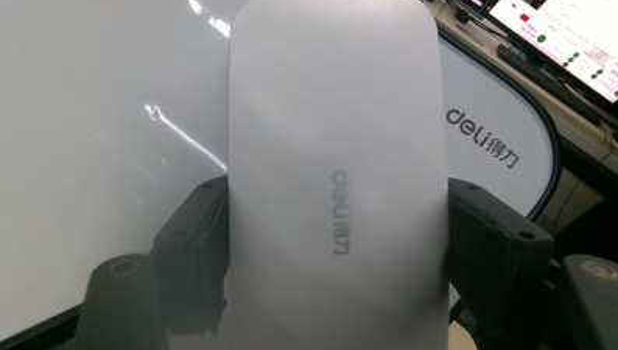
Estimate the distance from the camera to point x=400, y=25. Roughly is fine. Approximately 10 cm
Distance of point x=579, y=55 from the lens? Roughly is fine. Approximately 127 cm
farther from camera: the lit monitor at pixel x=567, y=39 than point x=481, y=61? Write 1 for yes and 0 for no. 1
Please report the distance between the lens and point x=614, y=137. Roughly is fine. Approximately 120 cm
How far is point x=556, y=203 from where the picture was taken? Roughly is fine. Approximately 120 cm
how far away is point x=436, y=254 from the camera in this shot
Roughly is fine. Approximately 9 cm
Estimate the camera's range to point x=189, y=311. Roughly is fine. Approximately 7 cm
